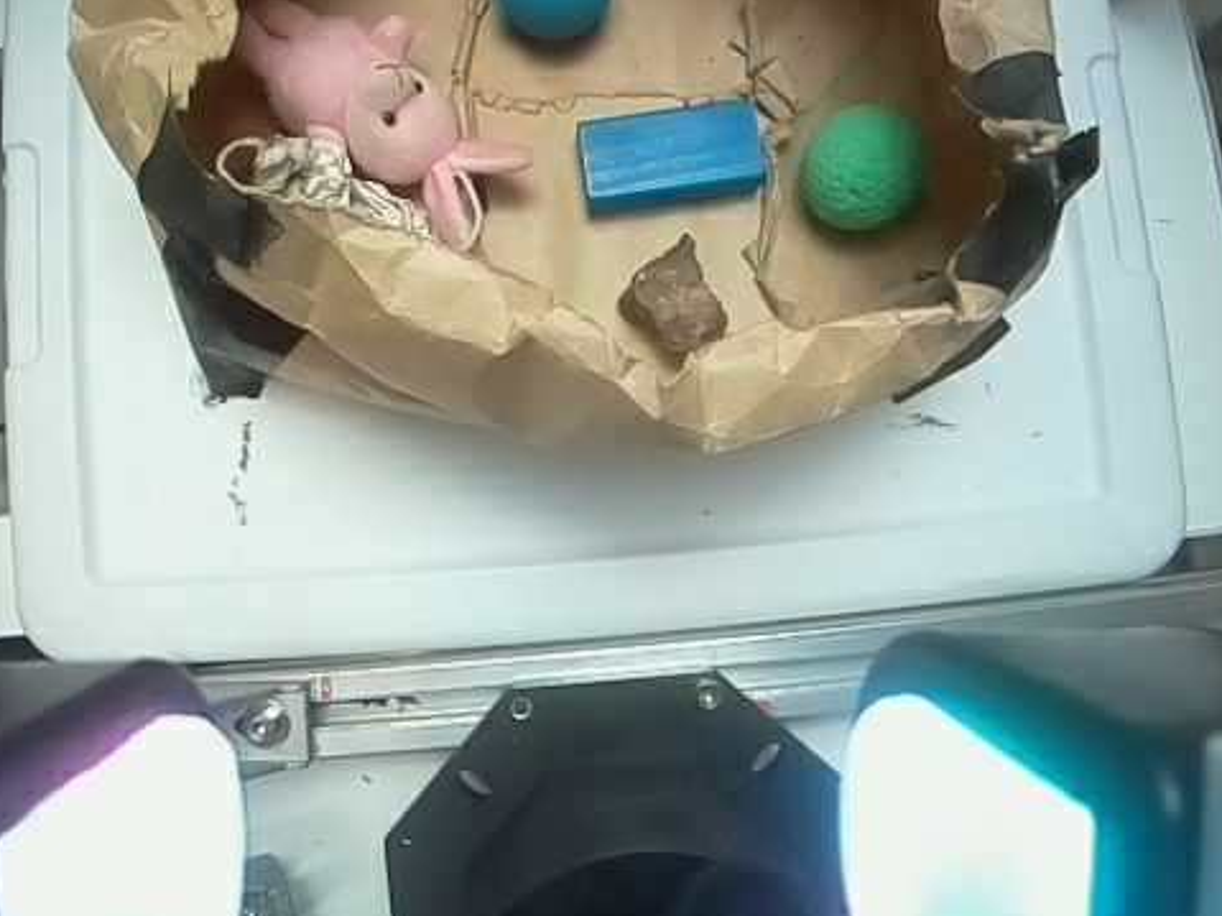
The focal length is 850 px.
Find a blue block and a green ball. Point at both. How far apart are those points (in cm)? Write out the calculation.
Blue block: at (672, 154), depth ≈ 28.5 cm
Green ball: at (866, 164), depth ≈ 26.3 cm
Difference in the image plane ≈ 5.9 cm
Depth difference = 28.5 - 26.3 = 2.2 cm
Straight-line distance = √(difference in the image plane² + depth difference²) = √(5.9² + 2.2²) = 6.3 cm
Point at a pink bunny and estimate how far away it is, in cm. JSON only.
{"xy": [373, 103], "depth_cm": 26.1}
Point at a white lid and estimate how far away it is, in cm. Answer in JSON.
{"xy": [582, 521], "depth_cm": 28.9}
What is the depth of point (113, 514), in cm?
29.1
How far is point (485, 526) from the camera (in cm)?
28.9
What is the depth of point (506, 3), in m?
0.289
